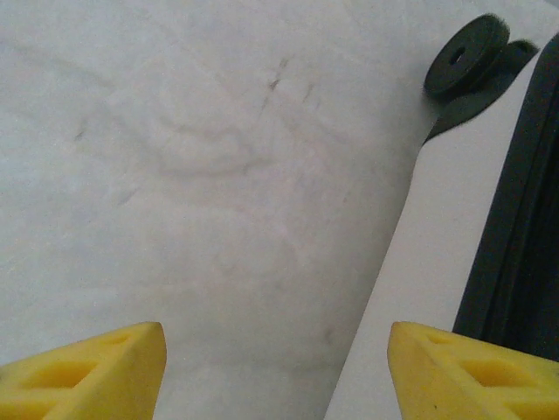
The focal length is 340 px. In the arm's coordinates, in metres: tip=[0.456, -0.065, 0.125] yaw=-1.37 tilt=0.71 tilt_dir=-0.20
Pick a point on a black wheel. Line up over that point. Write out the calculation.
Black wheel: pixel (463, 61)
Where the gripper would land: (216, 309)
Offset right in the image ~ 0.145 m
Offset up in the image ~ 0.150 m
Image right, in the arm's axes = (cos(yaw), sin(yaw)) = (cos(-1.37), sin(-1.37)) = (0.199, -0.980)
Image up, in the arm's axes = (-sin(yaw), cos(yaw)) = (0.980, 0.199)
Move = offset right * image right + offset up * image up = 0.145 * (0.199, -0.980) + 0.150 * (0.980, 0.199) = (0.176, -0.112) m
Goal = tip + move = (0.456, -0.065) + (0.176, -0.112) = (0.632, -0.177) m
Distance to move = sqrt(0.176**2 + (-0.112)**2) = 0.209 m
Already lined up (within 0.02 m)? 0.209 >= 0.02, so no
